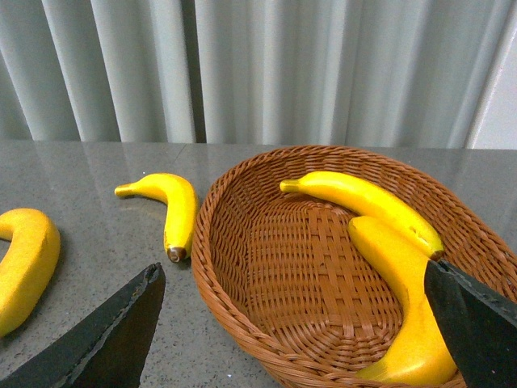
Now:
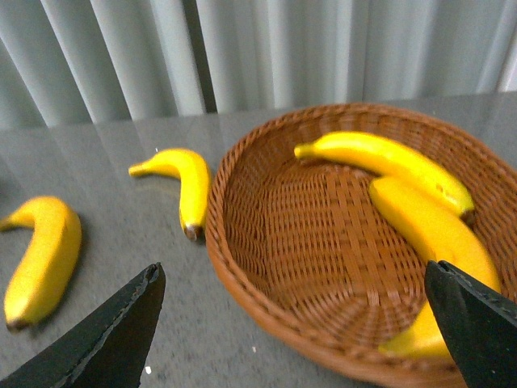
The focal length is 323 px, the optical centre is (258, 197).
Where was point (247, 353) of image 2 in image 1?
[222, 379]
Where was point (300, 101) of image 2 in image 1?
[286, 140]
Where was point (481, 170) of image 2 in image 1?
[450, 216]
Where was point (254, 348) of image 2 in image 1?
[228, 374]
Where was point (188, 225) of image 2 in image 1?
[172, 248]
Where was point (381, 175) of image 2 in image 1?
[360, 214]
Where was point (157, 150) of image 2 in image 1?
[145, 173]
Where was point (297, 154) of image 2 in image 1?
[282, 189]
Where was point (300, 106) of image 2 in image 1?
[287, 144]
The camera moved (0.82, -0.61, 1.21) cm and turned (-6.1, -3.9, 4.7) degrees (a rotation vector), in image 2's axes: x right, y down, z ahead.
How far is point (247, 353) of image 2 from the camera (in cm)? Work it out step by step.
In image 1: (222, 379)
Lens distortion: small
Corrected for the turn = (222, 379) rotated by (6.1, 3.9, -4.7) degrees = (258, 337)
Shift in y = 337 - 353 = -16 px
Pixels from centre = 337 - 197 = 140 px
Depth = (focal length * move down - pixels from centre * move ahead) / shift = (323 * (-0.61) - 140 * 1.21) / (-16) = (-197.03 - 169.4) / (-16) = -366.43 / (-16) = 22.9 cm
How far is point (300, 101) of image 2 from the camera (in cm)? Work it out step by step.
In image 1: (286, 140)
Lens distortion: small
Corrected for the turn = (286, 140) rotated by (6.1, 3.9, -4.7) degrees = (303, 100)
Shift in x = 303 - 300 = 3 px, too small to triangulate
Depth by eye ≈ 63.4 cm
